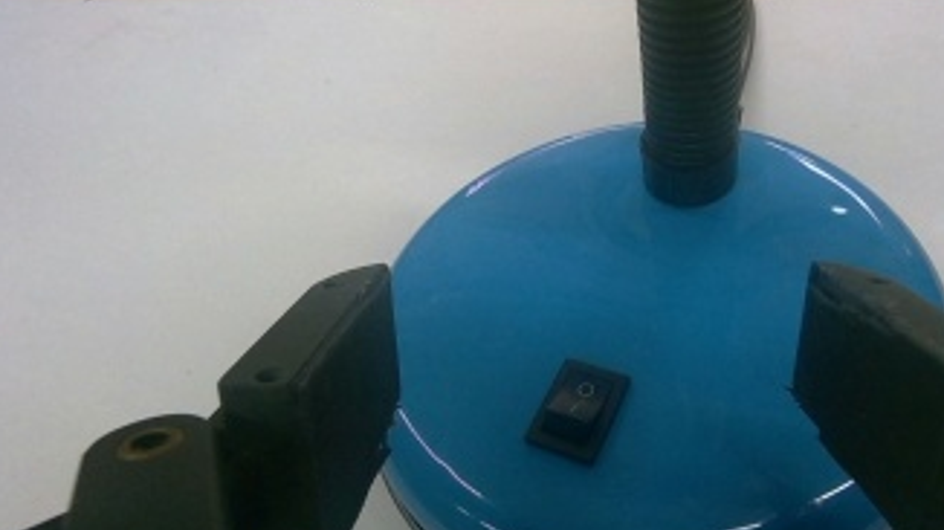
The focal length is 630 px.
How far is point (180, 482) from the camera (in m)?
0.061
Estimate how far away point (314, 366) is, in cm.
7.3
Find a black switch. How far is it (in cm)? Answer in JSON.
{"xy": [577, 412], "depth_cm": 12.7}
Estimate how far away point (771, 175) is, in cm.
16.6
